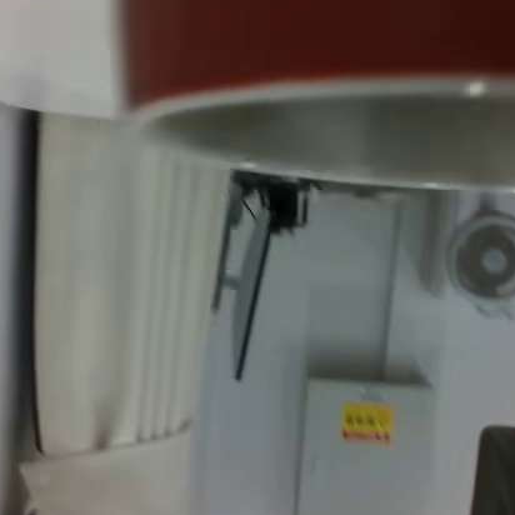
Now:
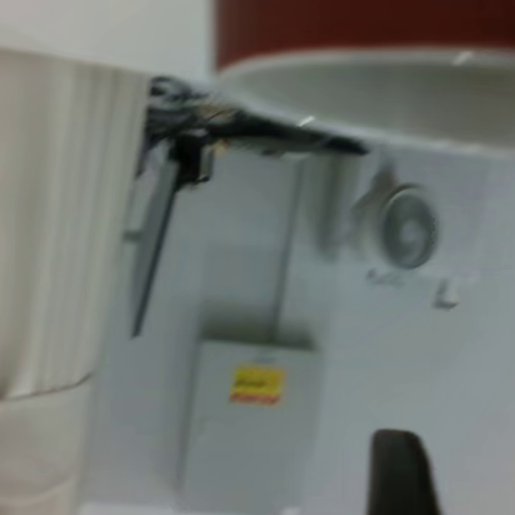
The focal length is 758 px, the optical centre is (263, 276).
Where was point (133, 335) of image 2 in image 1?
[236, 378]
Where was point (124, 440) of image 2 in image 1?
[236, 484]
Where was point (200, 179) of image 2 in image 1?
[297, 223]
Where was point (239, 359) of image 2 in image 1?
[347, 399]
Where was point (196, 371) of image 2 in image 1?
[304, 413]
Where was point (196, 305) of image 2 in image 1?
[301, 346]
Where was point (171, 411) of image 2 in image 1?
[282, 454]
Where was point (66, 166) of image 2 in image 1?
[156, 220]
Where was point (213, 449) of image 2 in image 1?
[325, 492]
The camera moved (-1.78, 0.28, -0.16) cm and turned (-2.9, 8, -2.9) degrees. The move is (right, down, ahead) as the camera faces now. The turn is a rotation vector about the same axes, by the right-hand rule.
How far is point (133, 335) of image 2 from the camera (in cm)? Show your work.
Same point in image 1: (236, 378)
Lens distortion: small
With the camera's turn undone = (236, 378) rotated by (2.9, -8, 2.9) degrees = (125, 336)
Parallax in x = 125 − 133 = -8 px, too small to triangulate
Depth ≈ 156.5 cm
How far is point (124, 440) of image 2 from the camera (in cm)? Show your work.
Same point in image 1: (236, 484)
Lens distortion: small
With the camera's turn undone = (236, 484) rotated by (2.9, -8, 2.9) degrees = (120, 442)
Parallax in x = 120 − 124 = -4 px, too small to triangulate
Depth ≈ 301.7 cm
